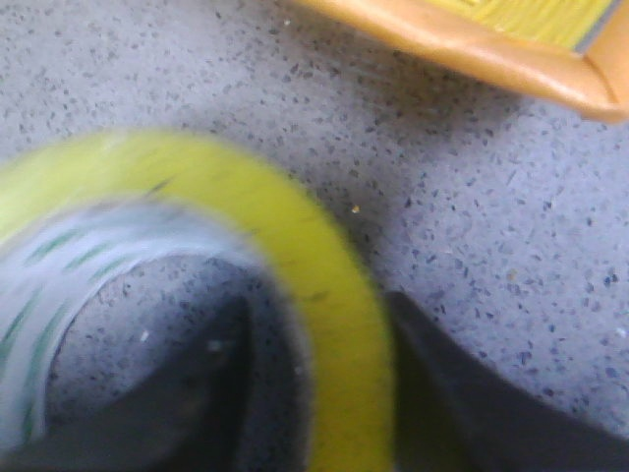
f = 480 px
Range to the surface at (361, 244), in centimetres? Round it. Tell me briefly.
The camera sees the surface at (361, 244) at a depth of 14 cm.
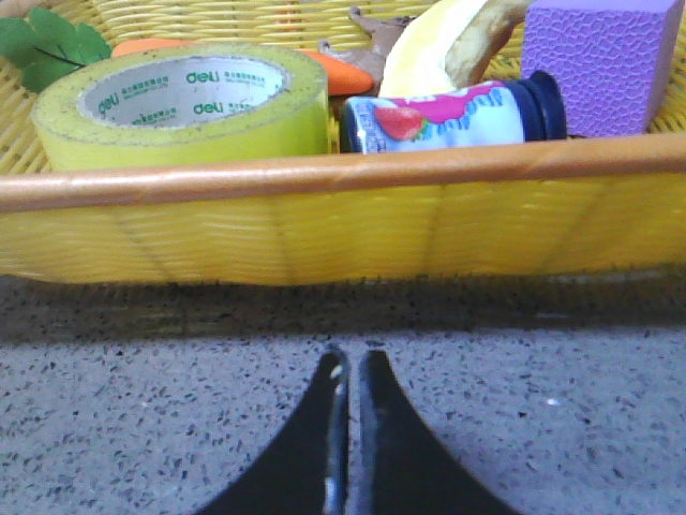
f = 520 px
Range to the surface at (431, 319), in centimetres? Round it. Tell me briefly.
The camera sees the surface at (431, 319) at a depth of 18 cm.
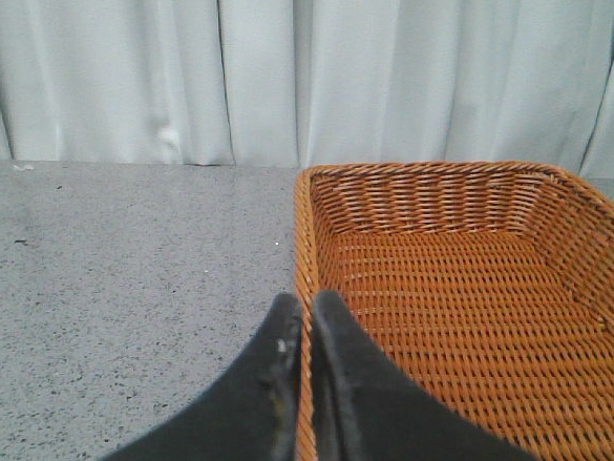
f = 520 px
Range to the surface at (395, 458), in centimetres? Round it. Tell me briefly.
The camera sees the surface at (395, 458) at a depth of 5 cm.
